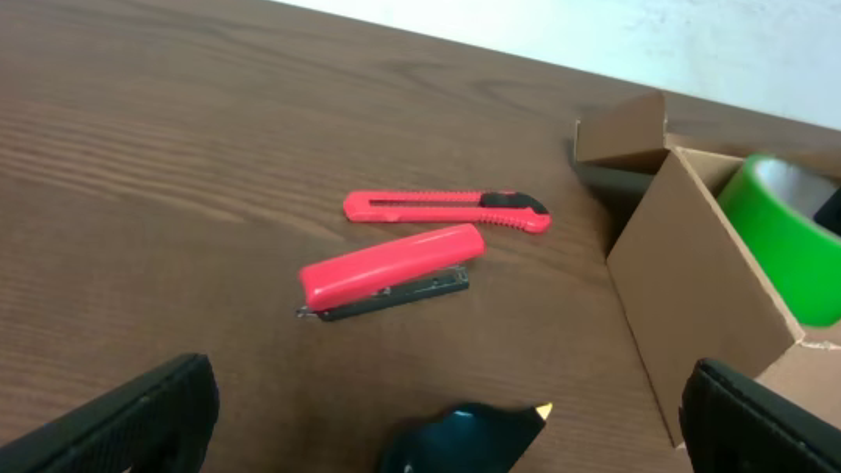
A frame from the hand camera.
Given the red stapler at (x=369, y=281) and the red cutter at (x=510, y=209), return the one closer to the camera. red stapler
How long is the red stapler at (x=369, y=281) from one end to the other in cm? 9.9
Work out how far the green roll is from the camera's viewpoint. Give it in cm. 24.6
